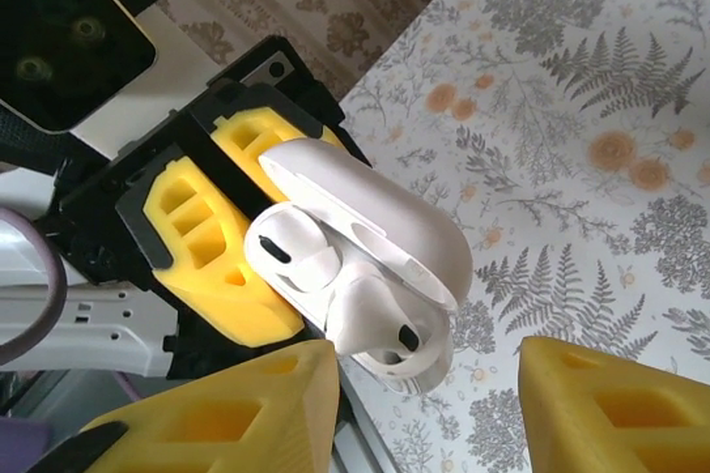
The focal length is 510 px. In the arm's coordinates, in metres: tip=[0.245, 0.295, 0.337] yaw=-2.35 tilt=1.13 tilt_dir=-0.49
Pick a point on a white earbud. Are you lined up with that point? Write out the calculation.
White earbud: at (294, 252)
Where the gripper would land if lowered vertically: (684, 469)
Gap right in the image ≈ -0.030 m
Gap up in the image ≈ 0.026 m
Image right, in the arm's axes = (cos(yaw), sin(yaw)) = (cos(-2.35), sin(-2.35)) = (-0.703, -0.711)
Image up, in the arm's axes = (-sin(yaw), cos(yaw)) = (0.711, -0.703)
Move = gap right · image right + gap up · image up = -0.030 · (-0.703, -0.711) + 0.026 · (0.711, -0.703) = (0.040, 0.003) m
Goal = tip + move = (0.245, 0.295) + (0.040, 0.003) = (0.285, 0.298) m
Length of the move = √(0.040² + 0.003²) = 0.040 m
Lined up (within 0.02 m)? 0.040 ≥ 0.02, so no
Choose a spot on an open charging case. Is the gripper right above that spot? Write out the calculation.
Open charging case: at (379, 318)
Where the gripper would land if lowered vertically: (684, 469)
Gap right in the image ≈ -0.015 m
Gap up in the image ≈ 0.011 m
Image right, in the arm's axes = (cos(yaw), sin(yaw)) = (cos(-2.35), sin(-2.35)) = (-0.703, -0.711)
Image up, in the arm's axes = (-sin(yaw), cos(yaw)) = (0.711, -0.703)
Move = gap right · image right + gap up · image up = -0.015 · (-0.703, -0.711) + 0.011 · (0.711, -0.703) = (0.018, 0.003) m
Goal = tip + move = (0.245, 0.295) + (0.018, 0.003) = (0.263, 0.298) m
Length of the move = √(0.018² + 0.003²) = 0.018 m
Lined up (within 0.02 m)? 0.018 < 0.02, so yes
